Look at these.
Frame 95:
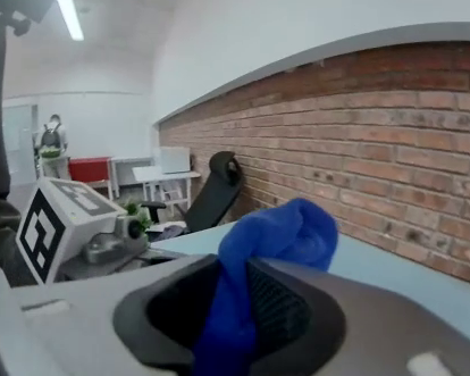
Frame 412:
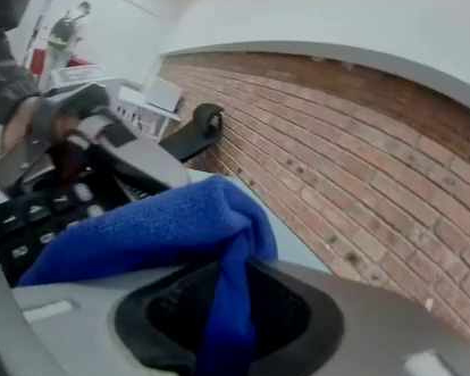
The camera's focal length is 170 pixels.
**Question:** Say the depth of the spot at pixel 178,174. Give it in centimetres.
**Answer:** 13.2 cm.

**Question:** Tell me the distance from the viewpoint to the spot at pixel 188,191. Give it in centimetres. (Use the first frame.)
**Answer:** 186.5 cm.

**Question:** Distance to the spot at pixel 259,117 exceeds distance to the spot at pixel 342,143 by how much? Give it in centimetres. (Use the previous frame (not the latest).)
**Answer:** 34.0 cm.

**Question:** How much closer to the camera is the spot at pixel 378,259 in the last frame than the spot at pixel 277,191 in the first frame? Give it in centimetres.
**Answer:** 46.1 cm.

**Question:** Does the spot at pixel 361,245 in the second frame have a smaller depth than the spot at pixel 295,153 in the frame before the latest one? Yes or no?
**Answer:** Yes.

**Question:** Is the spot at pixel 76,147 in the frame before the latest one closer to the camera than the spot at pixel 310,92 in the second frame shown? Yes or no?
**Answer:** No.

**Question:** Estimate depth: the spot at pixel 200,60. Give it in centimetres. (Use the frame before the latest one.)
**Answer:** 112.9 cm.

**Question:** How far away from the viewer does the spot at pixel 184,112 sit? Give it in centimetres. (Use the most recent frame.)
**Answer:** 149.1 cm.

